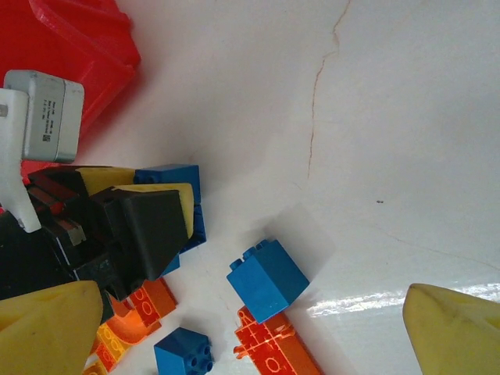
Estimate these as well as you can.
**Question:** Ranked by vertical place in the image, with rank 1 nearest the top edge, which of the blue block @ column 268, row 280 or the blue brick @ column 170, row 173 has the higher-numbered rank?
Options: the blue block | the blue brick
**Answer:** the blue block

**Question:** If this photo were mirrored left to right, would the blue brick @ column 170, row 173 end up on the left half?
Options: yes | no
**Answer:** no

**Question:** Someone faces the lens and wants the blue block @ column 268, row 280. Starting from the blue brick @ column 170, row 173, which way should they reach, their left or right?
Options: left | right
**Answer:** left

